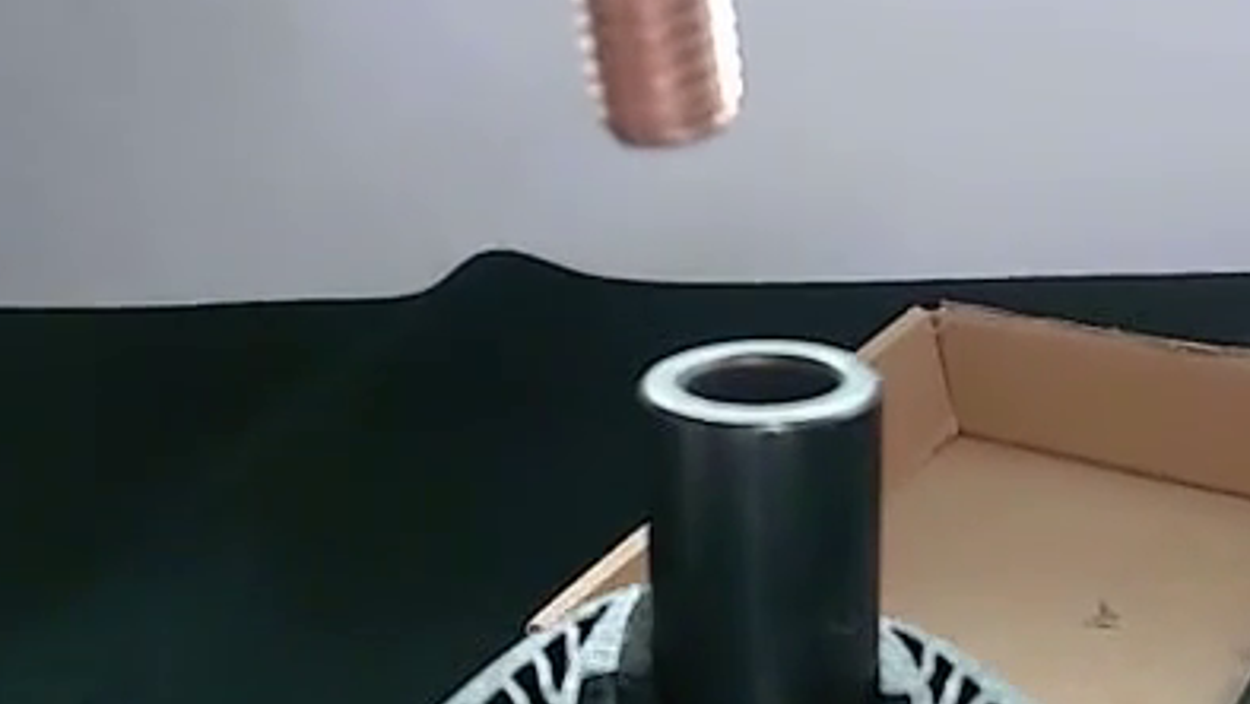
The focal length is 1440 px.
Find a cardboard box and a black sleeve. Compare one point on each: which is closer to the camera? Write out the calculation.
Cardboard box: at (1191, 496), depth ≈ 37.0 cm
Black sleeve: at (759, 591), depth ≈ 11.7 cm
Depths: 11.7 < 37.0
Closer to the camera: black sleeve
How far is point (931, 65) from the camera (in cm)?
47.6
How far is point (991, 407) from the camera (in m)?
0.401
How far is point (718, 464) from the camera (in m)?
0.113
